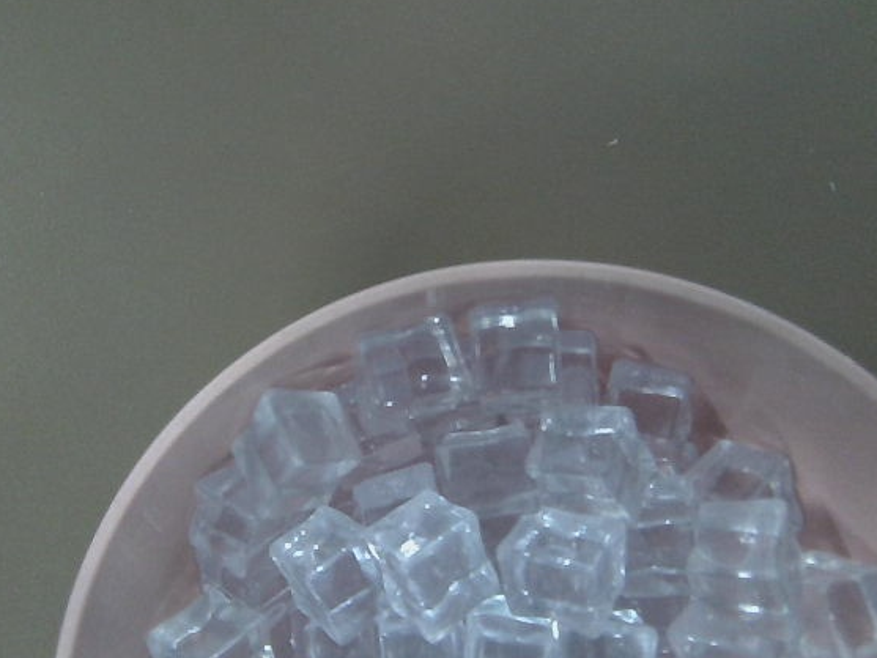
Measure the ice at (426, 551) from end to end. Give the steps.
Actual size ≈ 2.8 cm
Edge pixels: (398, 509), (466, 611)
Size in the image = sqrt((466 - 398)^2 + (611 - 509)^2) = 123 px
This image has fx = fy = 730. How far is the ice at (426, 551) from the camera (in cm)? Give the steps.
Distance = focal length * actual size / size in the image = 730 * 2.8 / 123 = 16.6 cm
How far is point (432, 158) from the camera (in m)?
0.243
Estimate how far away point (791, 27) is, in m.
0.233
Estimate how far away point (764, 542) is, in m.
0.165
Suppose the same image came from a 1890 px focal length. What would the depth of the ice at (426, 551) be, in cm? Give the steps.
Distance = focal length * actual size / size in the image = 1890 * 2.8 / 123 = 43.0 cm
